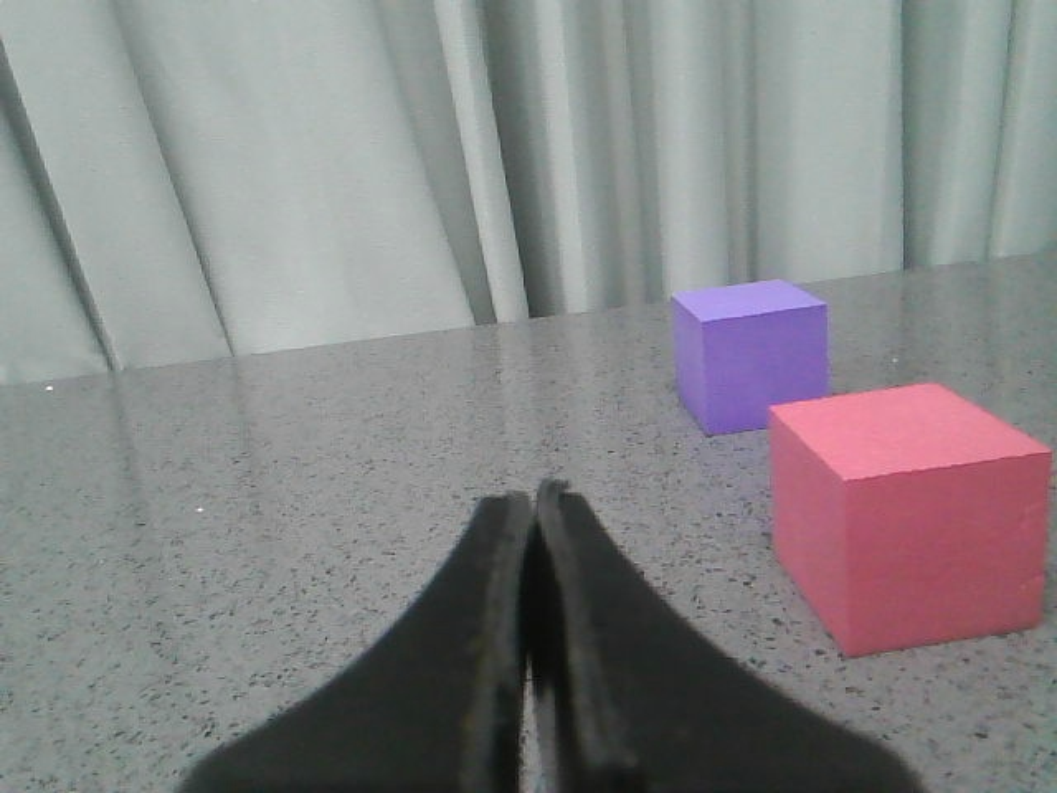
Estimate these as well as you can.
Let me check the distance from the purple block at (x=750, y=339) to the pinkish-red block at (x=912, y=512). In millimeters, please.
approx. 165 mm

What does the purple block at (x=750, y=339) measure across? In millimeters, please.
approx. 77 mm

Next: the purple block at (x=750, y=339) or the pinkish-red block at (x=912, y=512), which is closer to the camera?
the pinkish-red block

